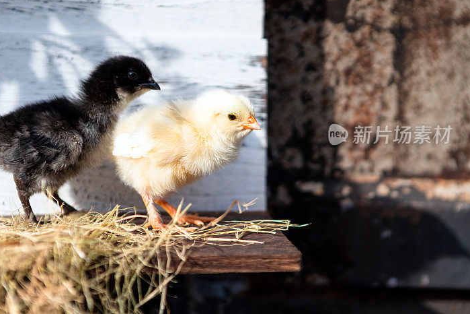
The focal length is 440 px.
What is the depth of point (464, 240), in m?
0.36
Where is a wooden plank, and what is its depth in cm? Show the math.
Pixel: (245, 254)
Edge pixels: (173, 259), (296, 248)
Size in the image = sqrt((296 - 173)**2 + (259 - 248)**2) = 123 px
Actual size ~ 5.9 cm
Depth = focal length * actual size / size in the image = 440 * 5.9 / 123 = 21.1 cm
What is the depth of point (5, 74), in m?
0.29
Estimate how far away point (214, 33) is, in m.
0.31
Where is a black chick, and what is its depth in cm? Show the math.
Pixel: (64, 130)
Edge pixels: (7, 170), (146, 67)
Size in the image = sqrt((146 - 7)**2 + (170 - 67)**2) = 173 px
Actual size ~ 10.0 cm
Depth = focal length * actual size / size in the image = 440 * 10.0 / 173 = 25.4 cm
